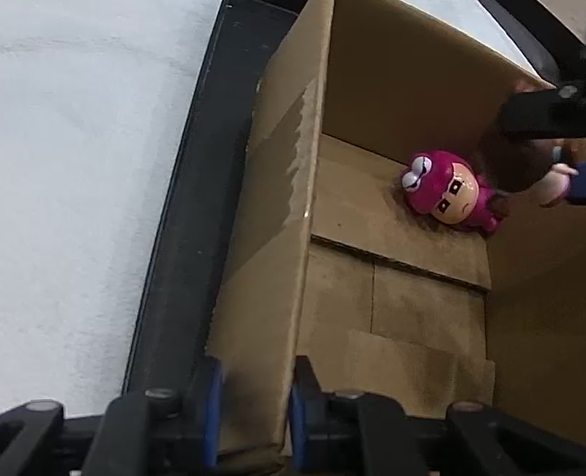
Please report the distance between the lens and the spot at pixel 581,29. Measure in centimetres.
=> 62.6 cm.
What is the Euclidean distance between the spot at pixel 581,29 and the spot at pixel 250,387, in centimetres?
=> 71.1 cm.
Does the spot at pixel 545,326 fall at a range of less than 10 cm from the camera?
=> No.
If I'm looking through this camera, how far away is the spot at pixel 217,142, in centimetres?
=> 26.6 cm.
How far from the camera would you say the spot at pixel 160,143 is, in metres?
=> 0.257 m.
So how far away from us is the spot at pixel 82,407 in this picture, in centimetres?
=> 18.6 cm.
